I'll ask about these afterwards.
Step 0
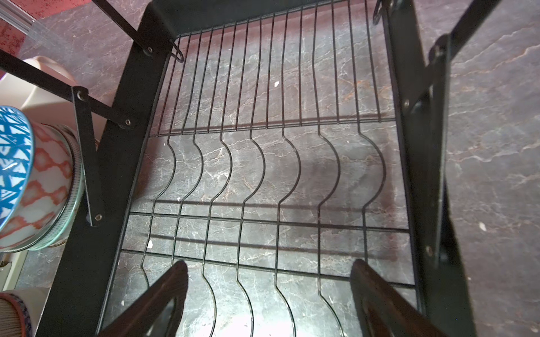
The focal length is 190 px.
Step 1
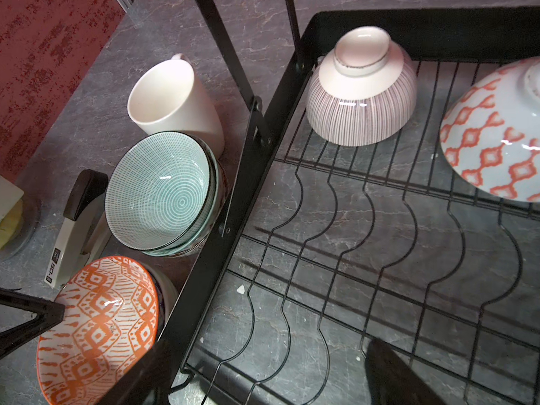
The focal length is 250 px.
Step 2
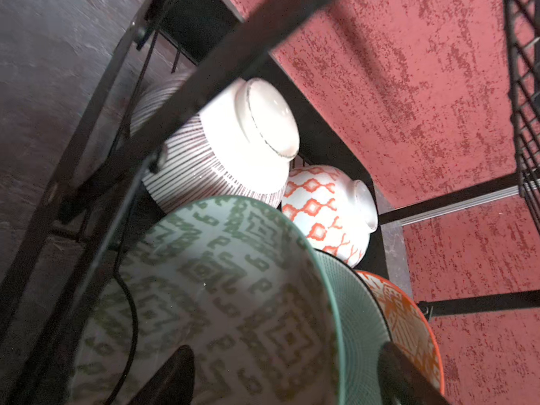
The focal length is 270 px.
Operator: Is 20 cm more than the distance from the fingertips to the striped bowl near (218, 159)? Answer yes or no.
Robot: Yes
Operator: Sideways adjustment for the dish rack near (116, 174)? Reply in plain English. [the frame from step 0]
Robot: It comes to 15.7 cm to the left.
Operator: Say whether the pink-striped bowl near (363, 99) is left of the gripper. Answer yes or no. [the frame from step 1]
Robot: No
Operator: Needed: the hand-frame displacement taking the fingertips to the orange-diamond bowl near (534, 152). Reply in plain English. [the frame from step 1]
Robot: Move the gripper 19.0 cm to the right, 4.6 cm up and 10.8 cm forward.
